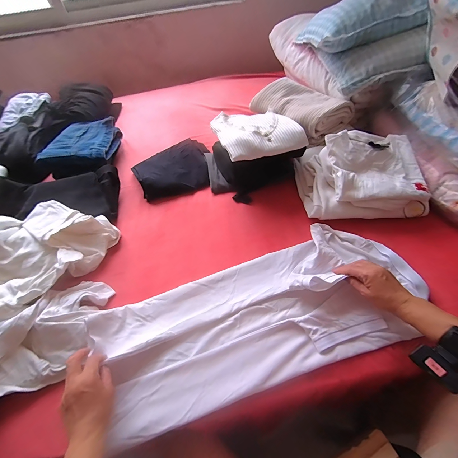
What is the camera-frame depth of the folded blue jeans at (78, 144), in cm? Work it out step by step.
Edges: (35, 159), (121, 138)
Actual size across the view ≈ 31.0 cm
Size in the image = √((121 − 35)² + (159 − 138)²) = 89 px
Focal length ≈ 240 px
Distance = focal length × actual size / size in the image = 240 × 31.0 / 89 = 83.6 cm
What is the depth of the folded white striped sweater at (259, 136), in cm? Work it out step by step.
Edges: (217, 138), (303, 129)
Actual size across the view ≈ 24.5 cm
Size in the image = √((303 − 217)² + (138 − 129)²) = 86 px
Distance = focal length × actual size / size in the image = 240 × 24.5 / 86 = 68.4 cm
